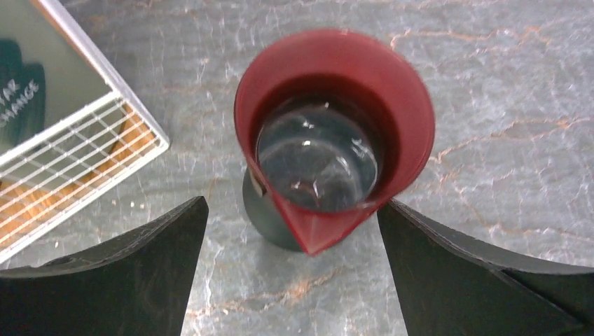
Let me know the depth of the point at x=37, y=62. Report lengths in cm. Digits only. 14.1
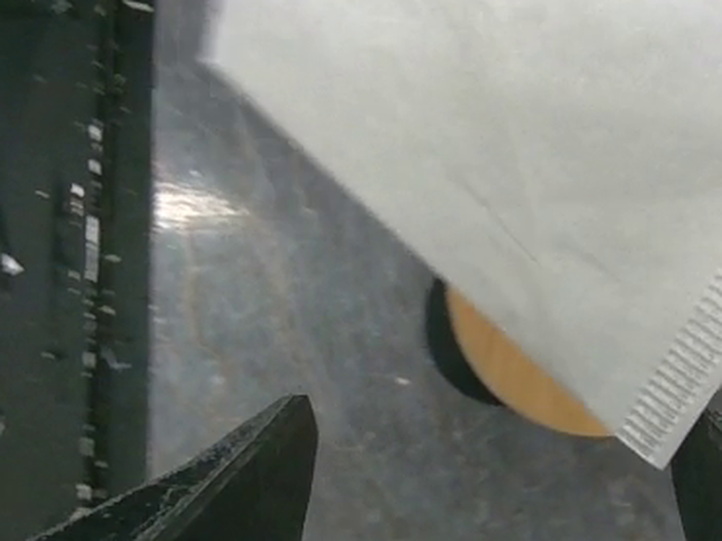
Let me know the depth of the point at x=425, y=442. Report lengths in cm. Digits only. 44.3
